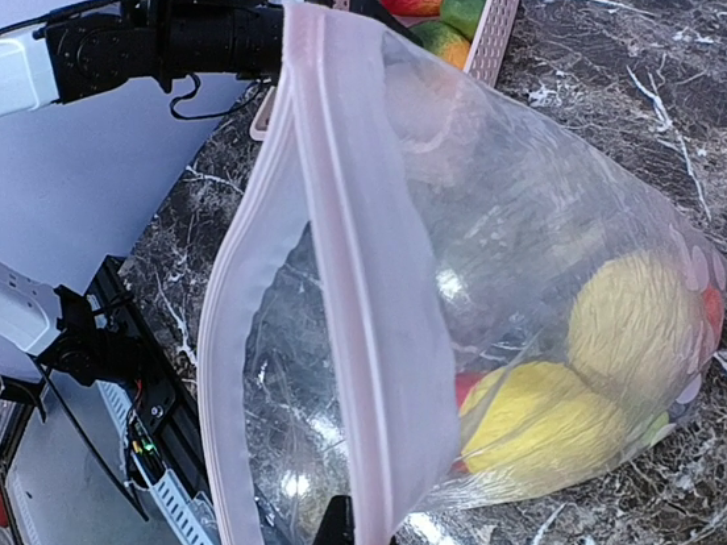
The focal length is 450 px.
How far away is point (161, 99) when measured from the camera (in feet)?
1.856

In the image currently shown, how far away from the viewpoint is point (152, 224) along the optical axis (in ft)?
1.976

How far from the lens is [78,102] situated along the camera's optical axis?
485mm

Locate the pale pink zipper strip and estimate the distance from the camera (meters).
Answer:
[341, 270], 0.064 meters

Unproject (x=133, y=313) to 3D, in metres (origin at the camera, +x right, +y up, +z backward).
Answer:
(-0.307, -0.054, -0.548)

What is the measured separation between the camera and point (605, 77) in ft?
1.182

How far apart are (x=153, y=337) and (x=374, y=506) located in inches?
20.77

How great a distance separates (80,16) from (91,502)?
58.2cm

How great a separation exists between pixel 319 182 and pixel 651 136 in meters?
0.380

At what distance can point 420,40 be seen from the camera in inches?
15.64

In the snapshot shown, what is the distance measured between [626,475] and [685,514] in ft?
0.185

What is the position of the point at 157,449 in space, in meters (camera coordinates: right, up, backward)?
(-0.238, -0.204, -0.456)

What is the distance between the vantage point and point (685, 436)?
24.7 cm

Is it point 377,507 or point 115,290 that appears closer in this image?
point 377,507

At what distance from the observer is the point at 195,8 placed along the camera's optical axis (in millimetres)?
270

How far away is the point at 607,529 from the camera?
0.819 ft

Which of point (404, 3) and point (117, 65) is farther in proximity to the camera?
point (404, 3)

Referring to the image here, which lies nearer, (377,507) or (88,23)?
(377,507)
